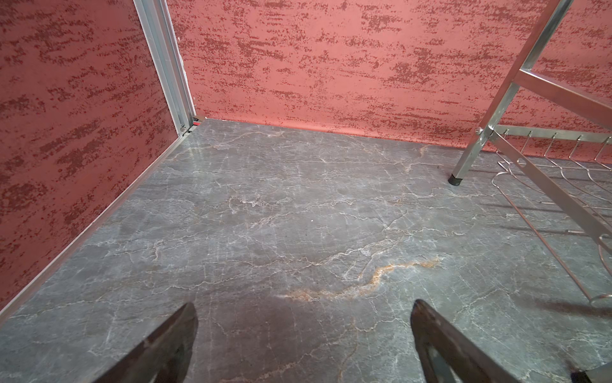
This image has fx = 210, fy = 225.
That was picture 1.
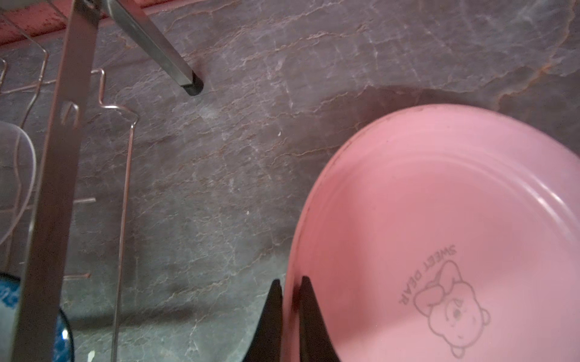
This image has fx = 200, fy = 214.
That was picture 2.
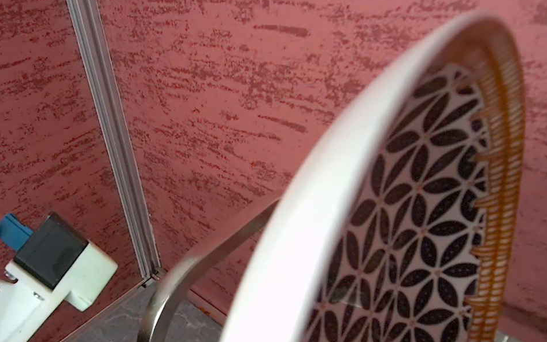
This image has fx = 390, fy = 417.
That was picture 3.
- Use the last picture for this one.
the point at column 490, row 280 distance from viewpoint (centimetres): 20.4
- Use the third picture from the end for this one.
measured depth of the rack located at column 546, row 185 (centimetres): 20.8
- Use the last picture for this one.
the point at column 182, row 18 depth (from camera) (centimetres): 48.1
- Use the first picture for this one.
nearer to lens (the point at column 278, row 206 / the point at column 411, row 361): point at column 411, row 361
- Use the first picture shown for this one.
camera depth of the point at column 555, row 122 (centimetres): 39.9
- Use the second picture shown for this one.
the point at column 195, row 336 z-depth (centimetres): 14.2
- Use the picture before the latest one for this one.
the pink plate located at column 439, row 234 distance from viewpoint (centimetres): 11.2
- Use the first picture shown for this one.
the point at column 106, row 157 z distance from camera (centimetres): 31.2
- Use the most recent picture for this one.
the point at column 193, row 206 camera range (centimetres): 63.7
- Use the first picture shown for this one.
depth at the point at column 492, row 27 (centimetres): 32.2
